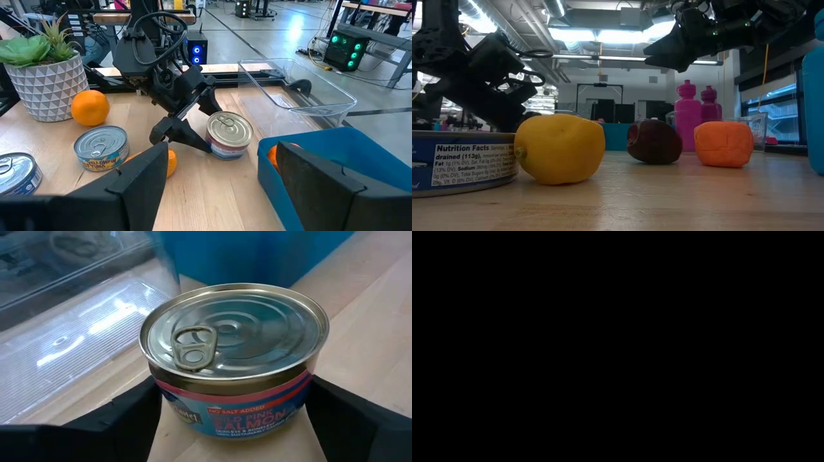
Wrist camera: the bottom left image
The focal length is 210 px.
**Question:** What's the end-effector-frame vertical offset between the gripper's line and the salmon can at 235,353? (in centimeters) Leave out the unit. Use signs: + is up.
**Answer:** 2.4

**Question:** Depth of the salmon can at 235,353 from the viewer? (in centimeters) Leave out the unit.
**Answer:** 8.7

